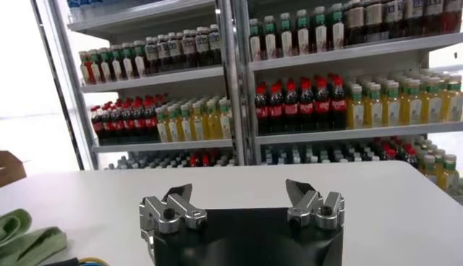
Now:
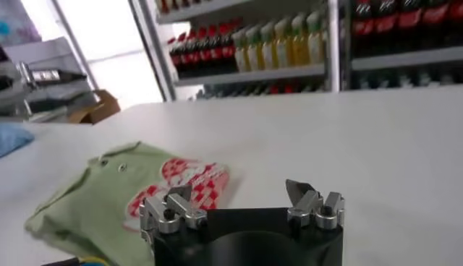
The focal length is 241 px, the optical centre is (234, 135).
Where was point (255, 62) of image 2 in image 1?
[176, 133]
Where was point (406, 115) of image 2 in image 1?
[269, 186]
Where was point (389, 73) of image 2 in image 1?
[286, 147]
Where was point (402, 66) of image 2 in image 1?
[293, 143]
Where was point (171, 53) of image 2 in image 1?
[93, 119]
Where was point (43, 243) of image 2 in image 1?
out of view
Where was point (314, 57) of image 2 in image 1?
[226, 132]
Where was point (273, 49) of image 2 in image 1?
[192, 123]
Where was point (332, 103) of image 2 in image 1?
[223, 175]
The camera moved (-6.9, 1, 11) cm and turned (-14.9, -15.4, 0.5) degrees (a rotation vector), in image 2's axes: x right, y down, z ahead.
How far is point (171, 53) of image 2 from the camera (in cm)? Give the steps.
Same point in image 1: (93, 119)
Lens distortion: small
Corrected for the turn = (93, 119) rotated by (14.9, 15.4, -0.5) degrees = (165, 60)
Parallax in y = 60 − 53 = 7 px, too small to triangulate
Depth by eye ≈ 137.5 cm
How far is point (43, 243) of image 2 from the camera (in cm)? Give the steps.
Same point in image 1: out of view, so can't triangulate
Depth by eye ≈ 33.3 cm
